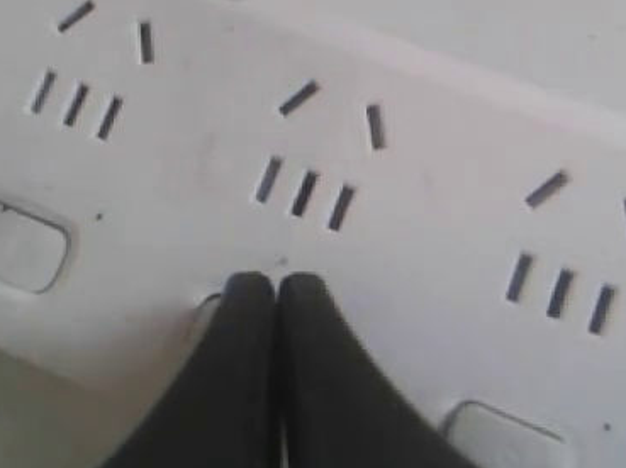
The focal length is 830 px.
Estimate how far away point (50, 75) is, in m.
0.124
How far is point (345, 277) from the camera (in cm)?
11.4
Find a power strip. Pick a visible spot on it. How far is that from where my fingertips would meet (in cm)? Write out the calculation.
Where the fingertips would meet: pixel (255, 373), depth ≈ 12.0 cm
Power strip: pixel (33, 143), depth ≈ 12.1 cm
Ahead = object depth − fingertip depth = 12.1 − 12.0 = 0.1 cm
Right of the fingertips ≈ -3.2 cm
Down from the fingertips ≈ -3.3 cm
Distance = √(ahead² + right² + down²) = √(0.1² + (-3.2)² + (-3.3)²) = 4.6 cm
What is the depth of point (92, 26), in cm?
12.5
